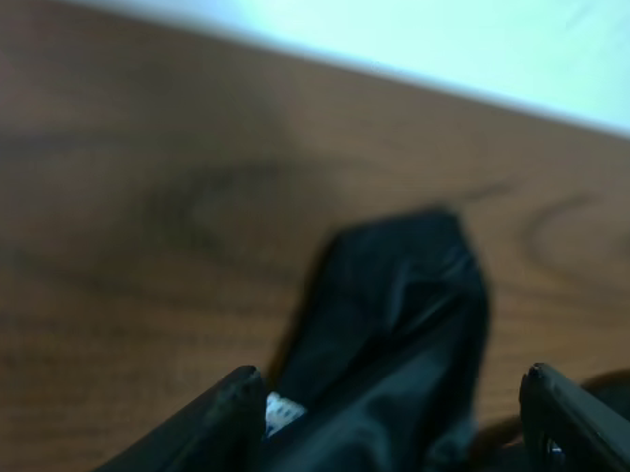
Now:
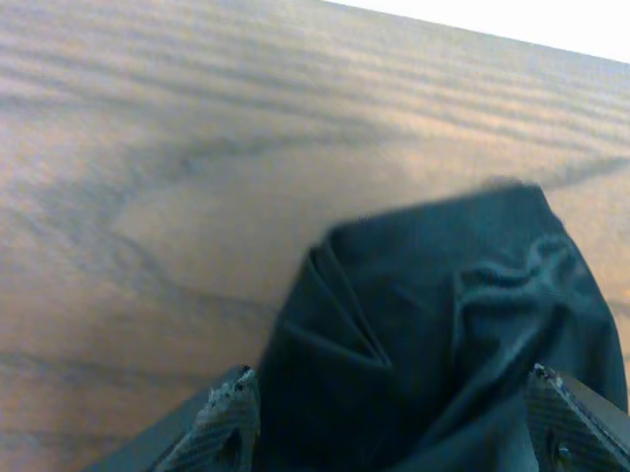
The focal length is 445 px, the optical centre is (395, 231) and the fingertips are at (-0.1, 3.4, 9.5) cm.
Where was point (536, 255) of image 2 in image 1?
[450, 257]
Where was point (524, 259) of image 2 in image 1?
[442, 259]
